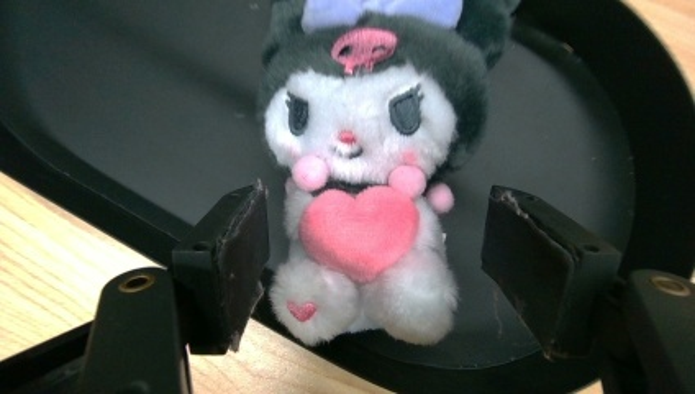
Give the depth of the spot at column 661, row 130 relative to the camera.
[a] 6.2 centimetres [b] 4.3 centimetres [c] 12.9 centimetres [d] 9.0 centimetres
[c]
In this picture, how far from the camera is the spot at column 500, row 306?
[a] 7.6 centimetres [b] 4.1 centimetres [c] 14.1 centimetres [d] 25.9 centimetres
[c]
Depth-wise, the spot at column 618, row 215 or the spot at column 397, row 306: which comes first?
[a] the spot at column 397, row 306 [b] the spot at column 618, row 215
[a]
What's the z-distance of the spot at column 358, row 299 from the camera?
[a] 5.6 centimetres [b] 9.4 centimetres
[b]
How far away from the viewer does the spot at column 536, row 92 sit?
[a] 9.2 centimetres [b] 14.9 centimetres
[b]
Depth of the spot at column 205, row 189 from the viewer?
[a] 27.2 centimetres [b] 4.1 centimetres [c] 14.5 centimetres [d] 7.7 centimetres
[c]
